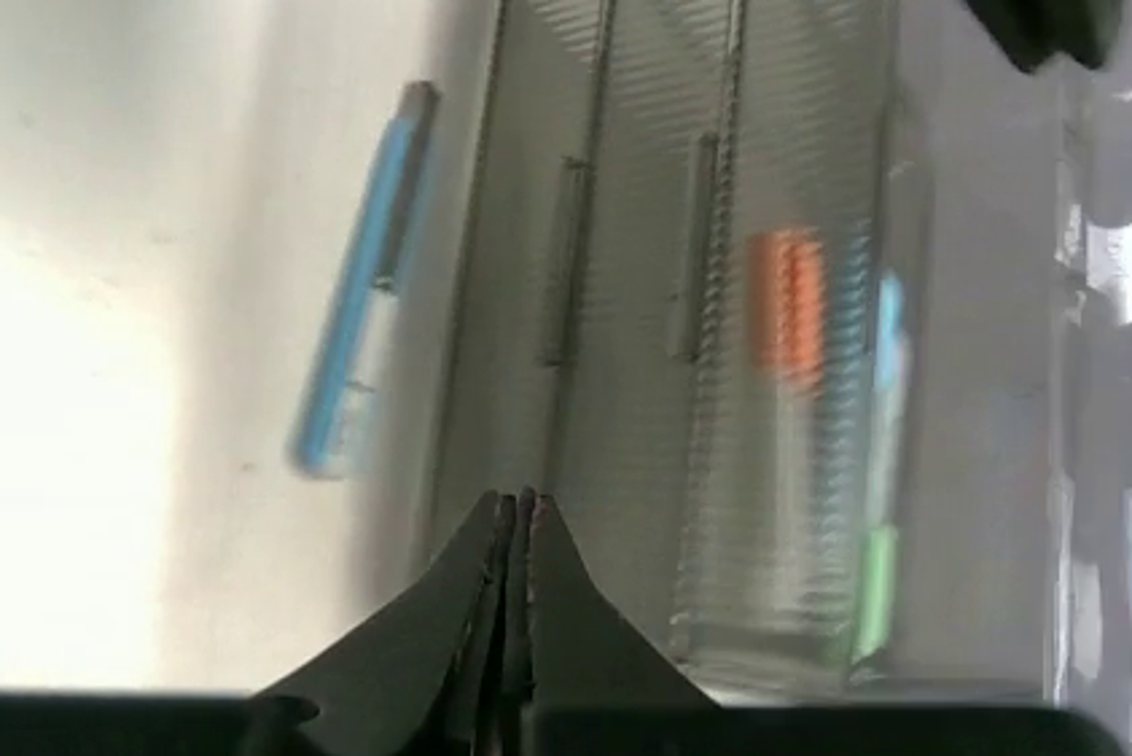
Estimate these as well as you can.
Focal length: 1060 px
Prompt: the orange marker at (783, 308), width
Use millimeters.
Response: 19 millimeters or so.

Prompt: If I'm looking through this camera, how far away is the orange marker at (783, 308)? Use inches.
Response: Close to 11.4 inches.

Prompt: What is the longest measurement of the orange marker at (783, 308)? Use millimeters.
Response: close to 42 millimeters

